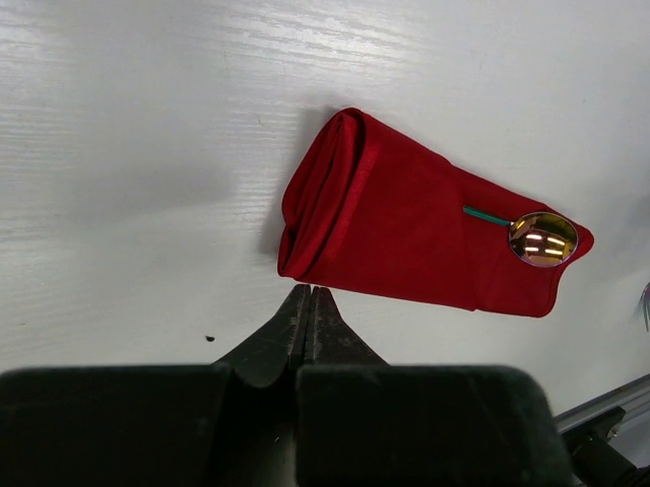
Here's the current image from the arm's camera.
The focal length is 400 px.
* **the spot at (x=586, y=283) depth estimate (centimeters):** 37.3
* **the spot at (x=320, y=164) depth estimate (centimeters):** 18.4
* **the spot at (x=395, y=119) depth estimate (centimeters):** 20.4
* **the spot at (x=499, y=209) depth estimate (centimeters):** 25.6
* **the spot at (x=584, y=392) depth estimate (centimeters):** 49.7
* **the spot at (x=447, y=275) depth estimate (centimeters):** 25.0
